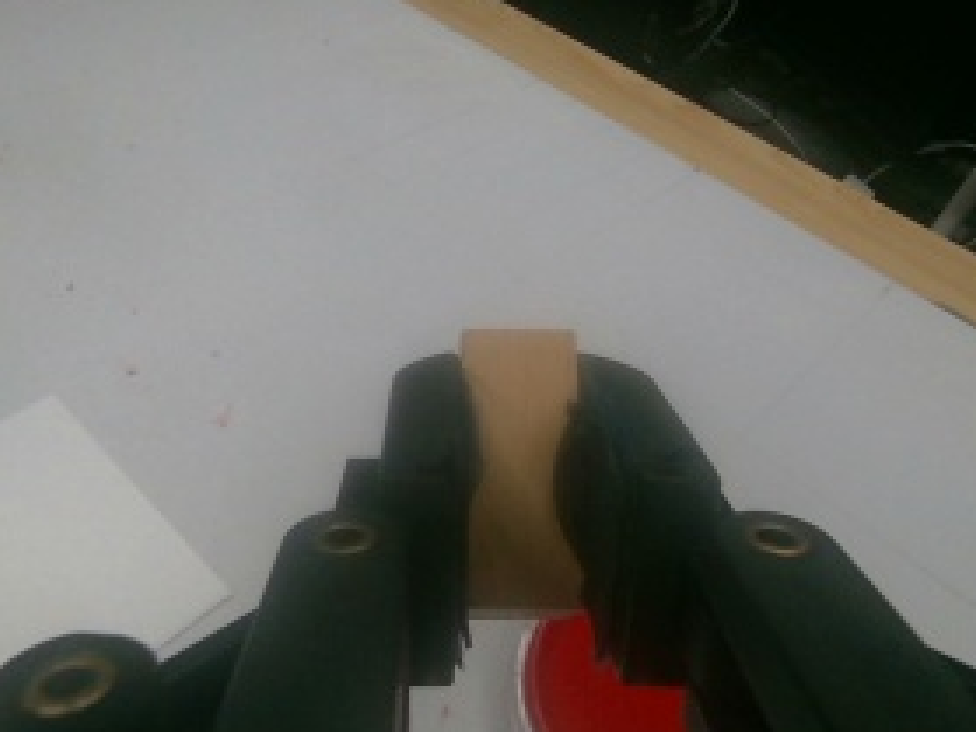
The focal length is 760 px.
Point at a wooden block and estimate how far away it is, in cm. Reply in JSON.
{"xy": [519, 460], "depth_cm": 10.0}
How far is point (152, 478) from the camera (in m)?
0.263
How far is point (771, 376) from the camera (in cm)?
32.7
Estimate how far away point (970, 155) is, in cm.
146.0
